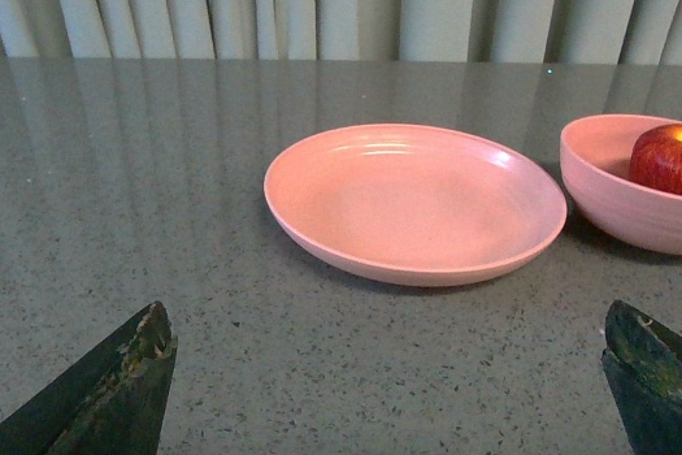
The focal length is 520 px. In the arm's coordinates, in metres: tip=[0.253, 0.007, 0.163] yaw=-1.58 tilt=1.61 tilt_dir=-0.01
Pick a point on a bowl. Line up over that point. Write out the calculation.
Bowl: pixel (644, 211)
Going straight down, the gripper lands: below the picture
Gap right in the picture ≈ 0.169 m
Gap up in the picture ≈ 0.173 m
Picture right, in the arm's axes = (cos(yaw), sin(yaw)) = (cos(-1.58), sin(-1.58)) = (-0.009, -1.000)
Picture up, in the arm's axes = (-sin(yaw), cos(yaw)) = (1.000, -0.009)
Move = gap right * picture right + gap up * picture up = 0.169 * (-0.009, -1.000) + 0.173 * (1.000, -0.009) = (0.171, -0.171) m
New position = tip + move = (0.253, 0.007) + (0.171, -0.171) = (0.424, -0.164) m
Length of the move = sqrt(0.171^2 + (-0.171)^2) = 0.242 m
Lined up already (within 0.02 m)? 0.242 >= 0.02, so no
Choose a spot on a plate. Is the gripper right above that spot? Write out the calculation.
Plate: pixel (413, 206)
Going straight down, the gripper lands: below the picture
Gap right in the picture ≈ 0.053 m
Gap up in the picture ≈ 0.241 m
Picture right, in the arm's axes = (cos(yaw), sin(yaw)) = (cos(-1.58), sin(-1.58)) = (-0.009, -1.000)
Picture up, in the arm's axes = (-sin(yaw), cos(yaw)) = (1.000, -0.009)
Move = gap right * picture right + gap up * picture up = 0.053 * (-0.009, -1.000) + 0.241 * (1.000, -0.009) = (0.241, -0.055) m
New position = tip + move = (0.253, 0.007) + (0.241, -0.055) = (0.494, -0.048) m
Length of the move = sqrt(0.241^2 + (-0.055)^2) = 0.247 m
Lined up (within 0.02 m)? 0.247 >= 0.02, so no
